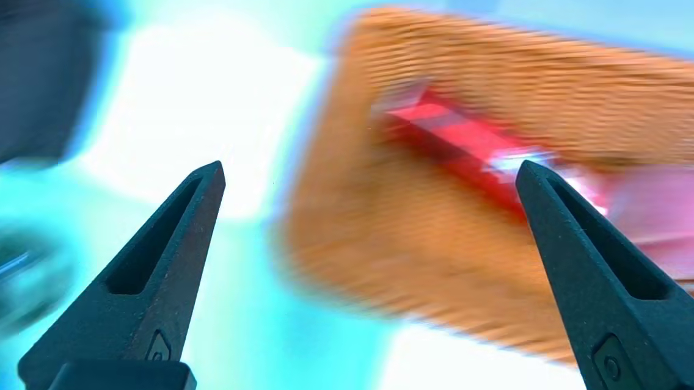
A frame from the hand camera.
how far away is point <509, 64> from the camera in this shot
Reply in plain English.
The range from the camera to point <509, 64> is 280 mm.

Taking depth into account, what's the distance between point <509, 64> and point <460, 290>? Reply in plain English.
Point <509, 64> and point <460, 290> sit about 160 mm from each other.

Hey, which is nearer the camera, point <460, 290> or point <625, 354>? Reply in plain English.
Between point <460, 290> and point <625, 354>, the one more in the foreground is point <625, 354>.

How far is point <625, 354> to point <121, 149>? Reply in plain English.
The estimated distance from point <121, 149> to point <625, 354> is 411 mm.

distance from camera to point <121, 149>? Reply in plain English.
Looking through the camera, point <121, 149> is about 377 mm away.

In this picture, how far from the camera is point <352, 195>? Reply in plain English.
Point <352, 195> is at a depth of 298 mm.

